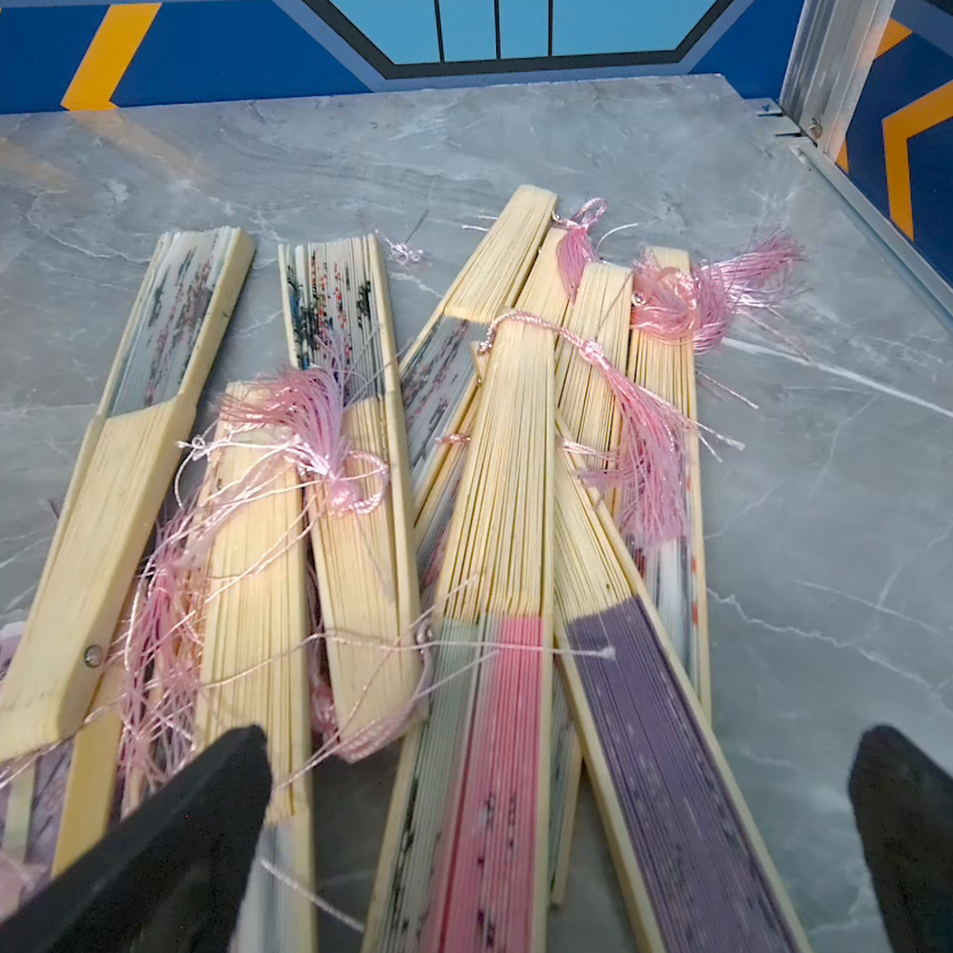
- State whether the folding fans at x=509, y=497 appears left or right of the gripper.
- left
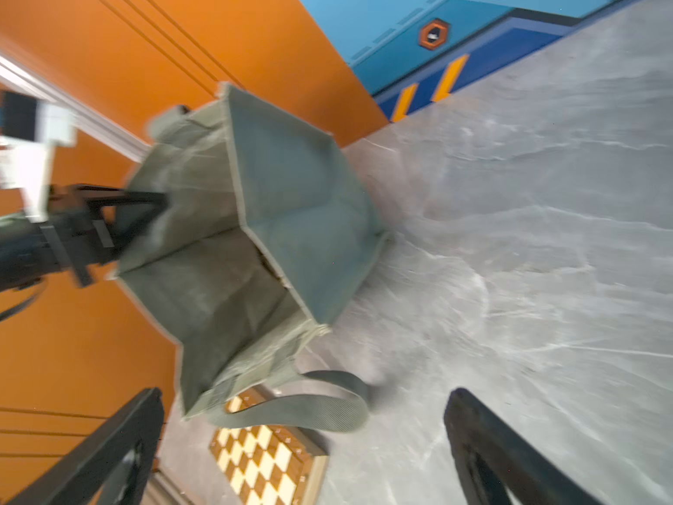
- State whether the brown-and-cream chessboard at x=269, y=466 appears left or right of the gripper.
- left
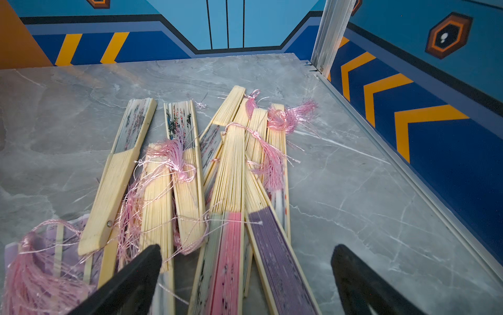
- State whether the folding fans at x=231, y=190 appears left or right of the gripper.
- left
